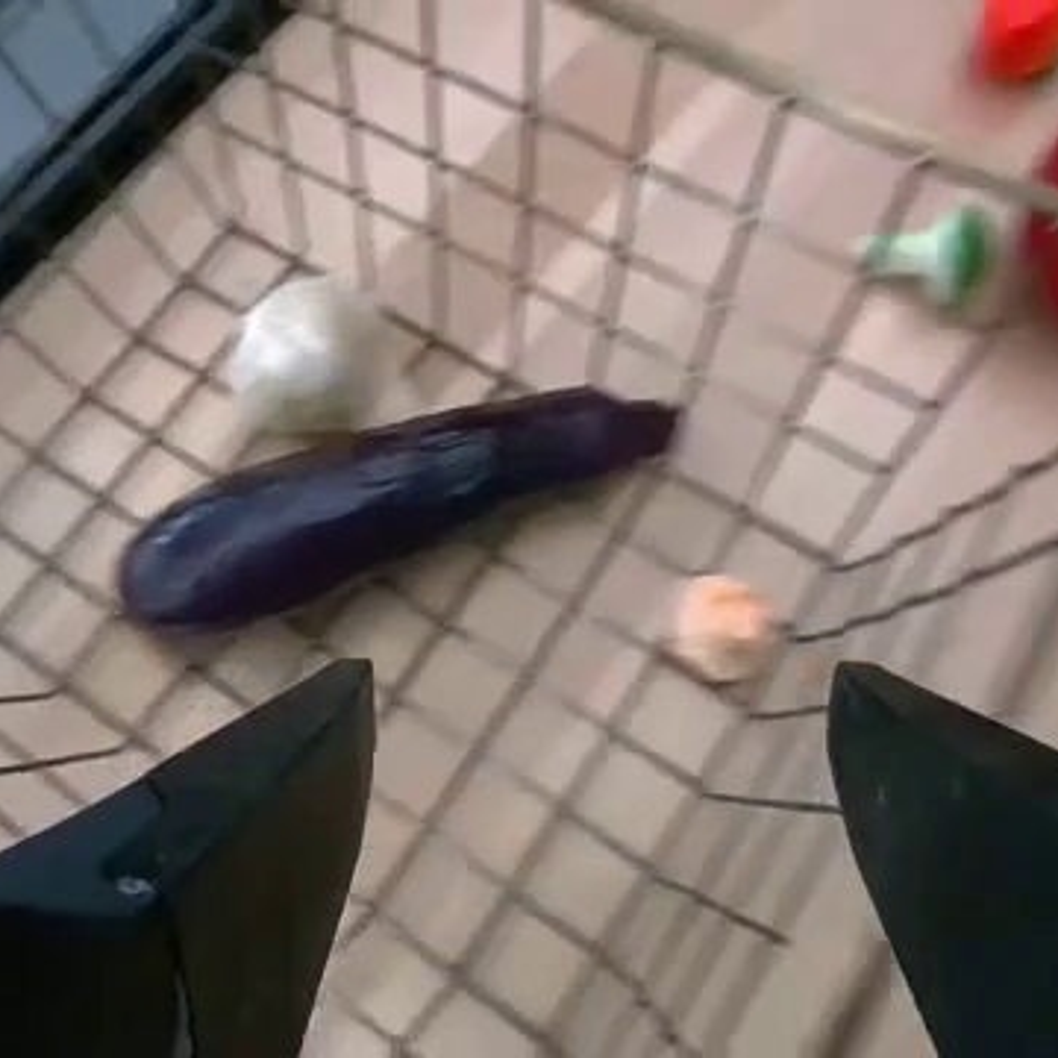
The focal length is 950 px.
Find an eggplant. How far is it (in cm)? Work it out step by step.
Pixel: (310, 518)
Edge pixels: (120, 588), (667, 406)
Apparent size = √((667 - 120)² + (588 - 406)²) = 576 px
True size ≈ 16.1 cm
Depth = focal length · true size / apparent size = 950 · 16.1 / 576 = 26.6 cm
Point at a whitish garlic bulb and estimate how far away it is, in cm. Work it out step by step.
Pixel: (310, 357)
Edge pixels: (307, 277), (307, 430)
Apparent size = 430 - 277 = 153 px
True size ≈ 4.4 cm
Depth = focal length · true size / apparent size = 950 · 4.4 / 153 = 27.3 cm
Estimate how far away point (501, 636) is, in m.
0.279
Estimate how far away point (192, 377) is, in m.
0.313
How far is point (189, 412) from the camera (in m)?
0.309
